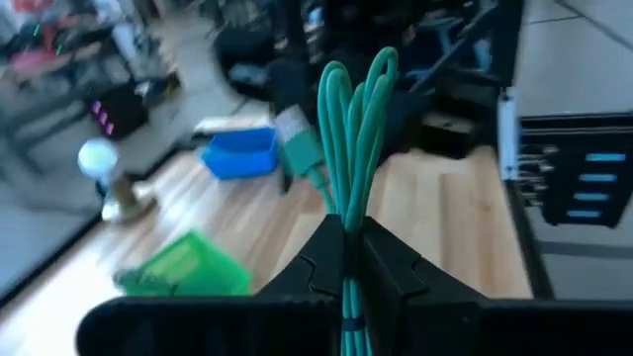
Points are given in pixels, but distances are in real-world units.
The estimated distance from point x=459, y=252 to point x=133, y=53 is 4.4 m.
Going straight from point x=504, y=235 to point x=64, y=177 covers 3.5 m.
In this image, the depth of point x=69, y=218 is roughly 2.3 m.
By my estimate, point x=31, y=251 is 2.1 m from the camera.
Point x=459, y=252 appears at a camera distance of 0.4 m.
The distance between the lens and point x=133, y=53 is 3.7 m.
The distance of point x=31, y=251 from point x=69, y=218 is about 0.3 m.
